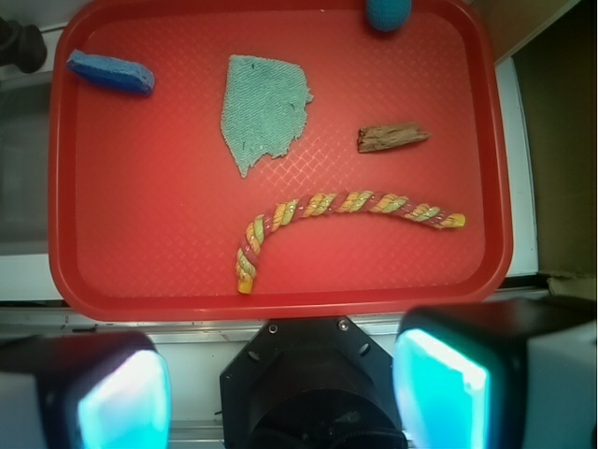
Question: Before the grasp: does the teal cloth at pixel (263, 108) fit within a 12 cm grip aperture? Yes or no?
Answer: yes

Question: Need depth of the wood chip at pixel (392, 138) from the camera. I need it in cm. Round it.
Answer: 27

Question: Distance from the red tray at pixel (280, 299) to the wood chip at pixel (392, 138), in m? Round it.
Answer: 0.17

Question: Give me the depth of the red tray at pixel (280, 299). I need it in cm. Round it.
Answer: 26

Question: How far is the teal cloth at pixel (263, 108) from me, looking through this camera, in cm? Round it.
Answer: 27

